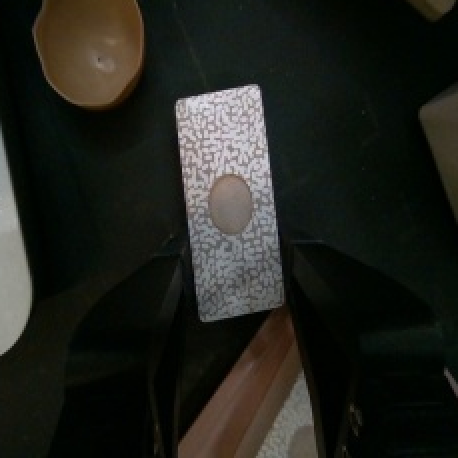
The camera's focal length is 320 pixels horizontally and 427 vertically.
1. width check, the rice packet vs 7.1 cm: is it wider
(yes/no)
No
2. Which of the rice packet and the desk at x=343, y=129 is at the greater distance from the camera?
It would be the desk.
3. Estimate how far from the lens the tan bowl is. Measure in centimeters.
It's roughly 13.8 cm from the lens.
